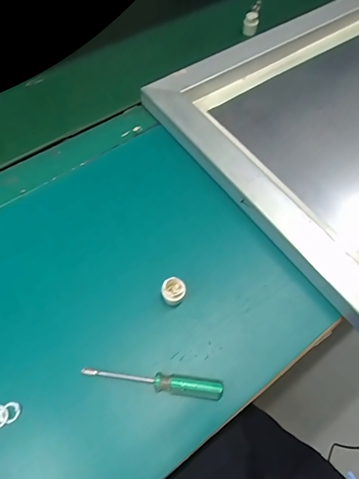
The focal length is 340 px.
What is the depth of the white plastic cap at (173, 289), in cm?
31.1
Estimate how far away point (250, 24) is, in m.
0.521
